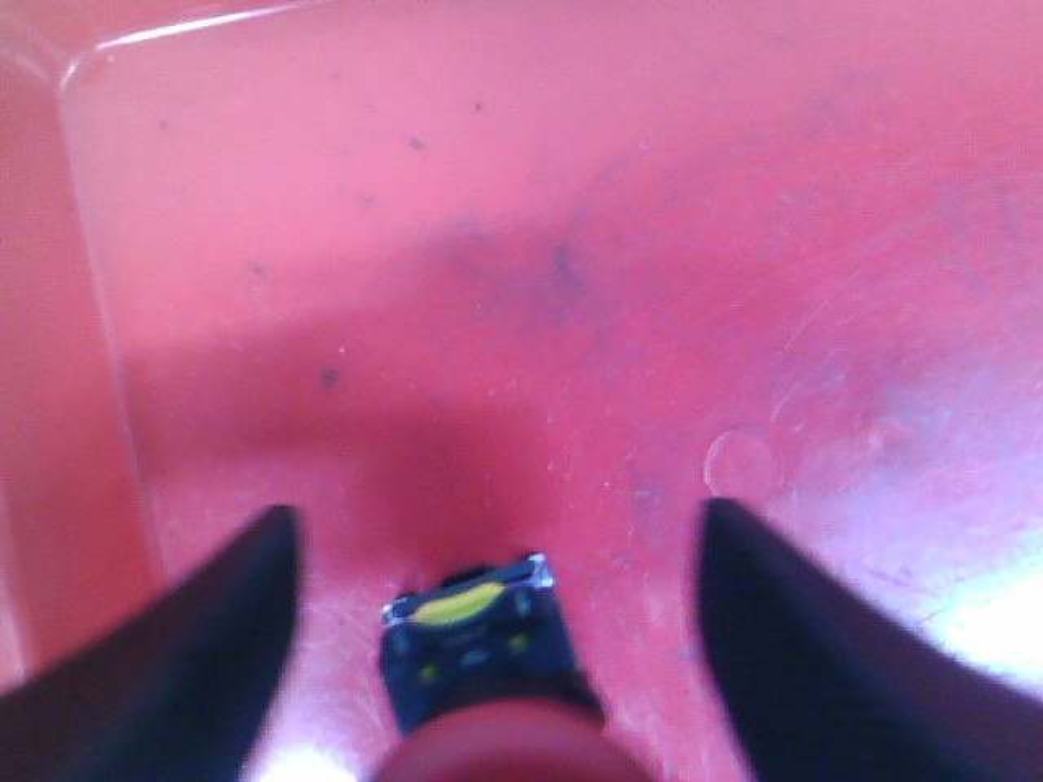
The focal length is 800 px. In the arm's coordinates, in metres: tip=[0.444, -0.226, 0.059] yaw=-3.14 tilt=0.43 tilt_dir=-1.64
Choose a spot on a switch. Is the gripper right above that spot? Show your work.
Switch: at (483, 644)
Going straight down, the gripper lands at: (493, 511)
Gap right in the picture: about -0.002 m
Gap up in the picture: about -0.022 m
Picture right, in the arm's axes = (cos(yaw), sin(yaw)) = (cos(-3.14), sin(-3.14)) = (-1.000, -0.002)
Picture up, in the arm's axes = (-sin(yaw), cos(yaw)) = (0.002, -1.000)
Move = gap right * picture right + gap up * picture up = -0.002 * (-1.000, -0.002) + (-0.022) * (0.002, -1.000) = (0.002, 0.022) m
Target = tip + move = (0.444, -0.226) + (0.002, 0.022) = (0.446, -0.204) m
Length of the move = sqrt(0.002^2 + 0.022^2) = 0.022 m
Lined up (within 0.02 m)? 0.022 >= 0.02, so no
